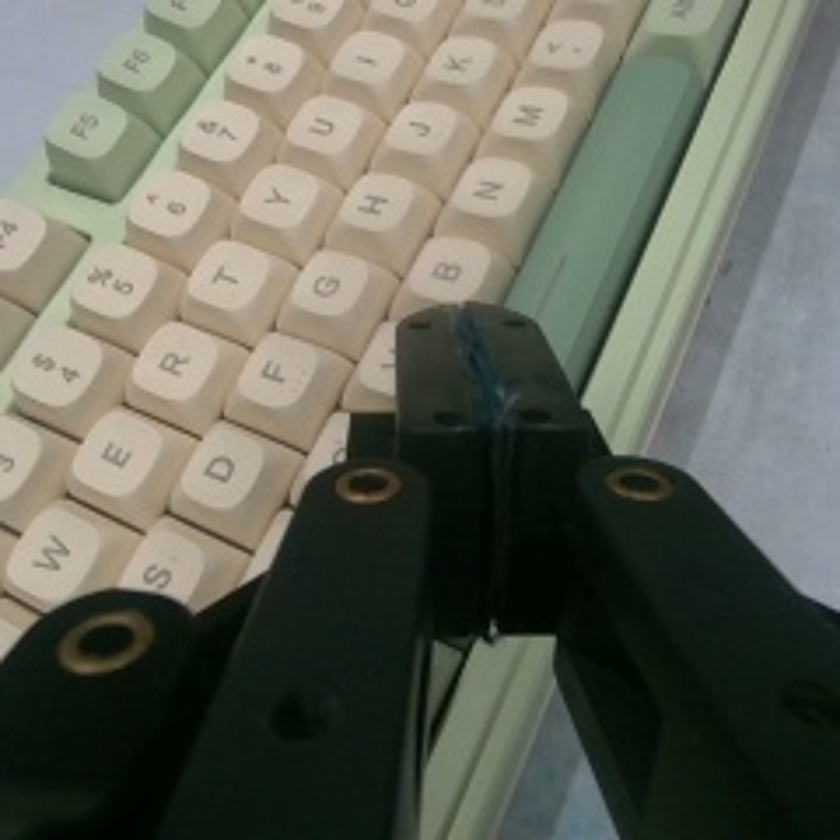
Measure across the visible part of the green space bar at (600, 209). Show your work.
Real size ≈ 1.7 cm
Edge pixels: (558, 191), (645, 229)
Size in the image = √((645 − 558)² + (229 − 191)²) = 95 px
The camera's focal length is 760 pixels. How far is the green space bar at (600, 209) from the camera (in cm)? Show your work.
Distance from the camera = focal length × real size ÷ size in the image = 760 × 1.7 ÷ 95 = 13.6 cm
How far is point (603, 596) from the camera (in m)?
0.07
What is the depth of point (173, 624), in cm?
6.3
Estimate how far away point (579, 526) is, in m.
0.07
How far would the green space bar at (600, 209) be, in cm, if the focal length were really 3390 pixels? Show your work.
Distance from the camera = focal length × real size ÷ size in the image = 3390 × 1.7 ÷ 95 = 60.7 cm
